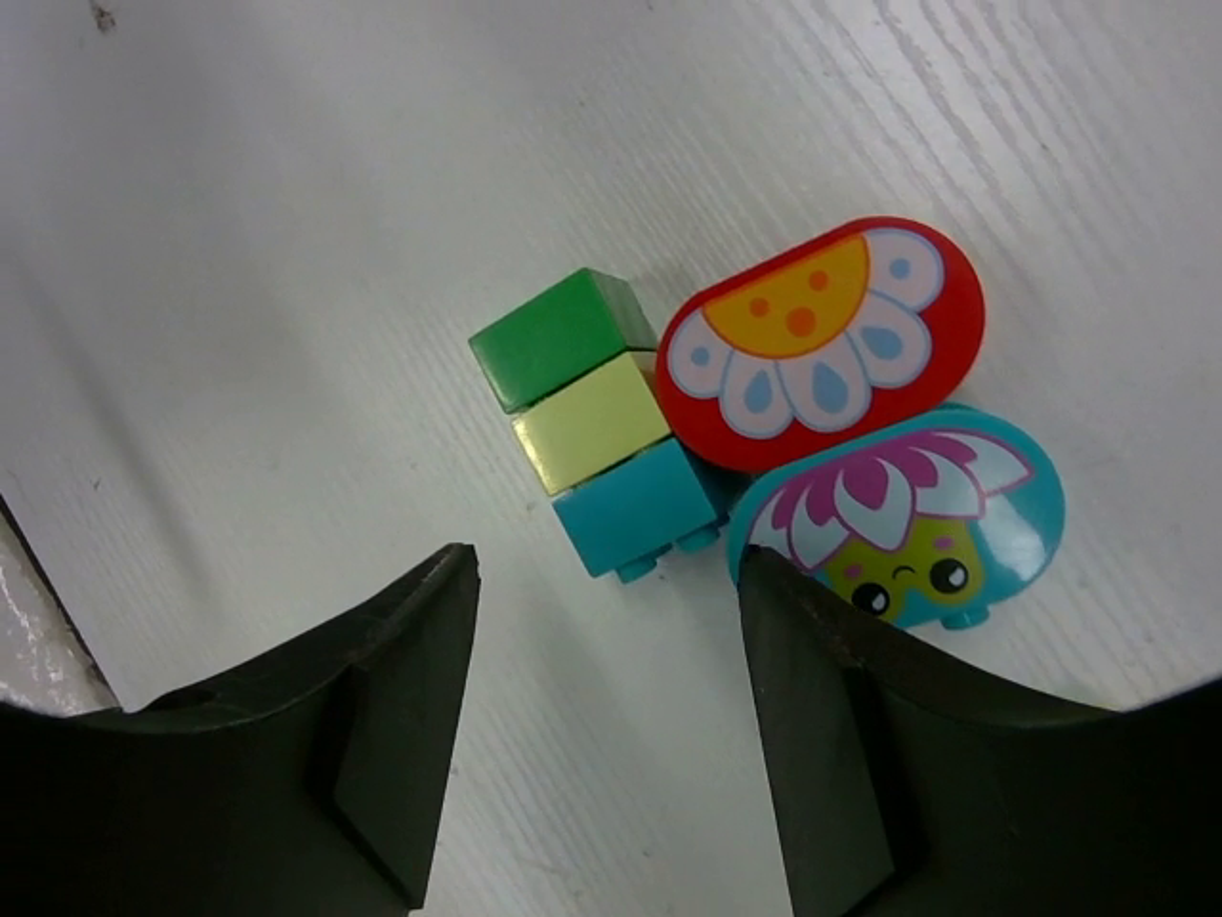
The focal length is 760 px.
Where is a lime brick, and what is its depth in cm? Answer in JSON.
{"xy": [600, 419], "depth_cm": 15.8}
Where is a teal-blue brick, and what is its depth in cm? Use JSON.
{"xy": [655, 501], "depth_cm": 15.7}
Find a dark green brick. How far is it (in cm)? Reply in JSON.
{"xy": [587, 319], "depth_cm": 15.7}
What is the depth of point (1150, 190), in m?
0.150
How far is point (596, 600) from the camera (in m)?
0.197
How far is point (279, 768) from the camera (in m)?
0.066
